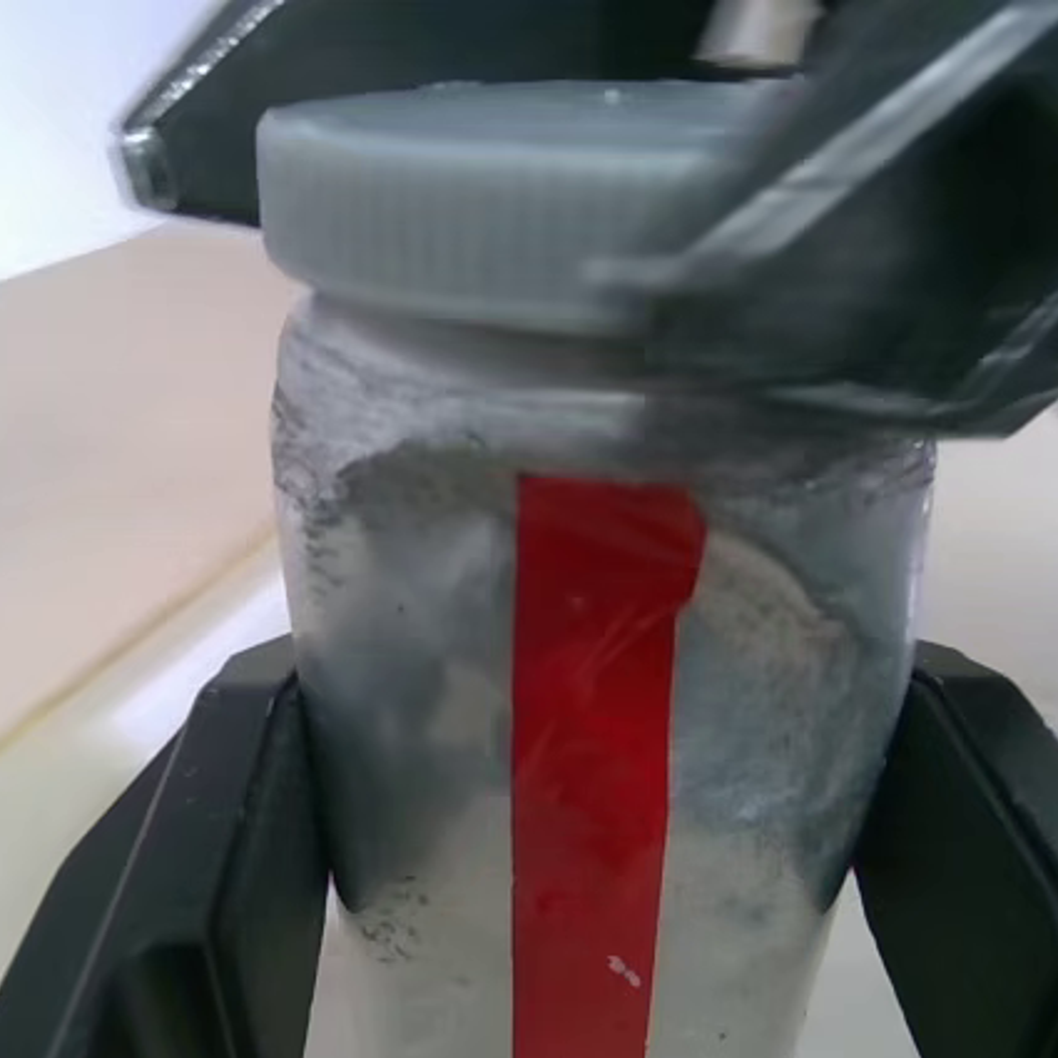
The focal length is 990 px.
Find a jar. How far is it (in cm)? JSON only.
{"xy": [598, 822], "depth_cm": 7.1}
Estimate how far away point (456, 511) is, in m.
0.063
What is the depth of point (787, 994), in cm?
8.6
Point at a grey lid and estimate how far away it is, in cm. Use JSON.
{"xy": [489, 207], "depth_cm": 5.6}
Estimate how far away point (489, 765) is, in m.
0.071
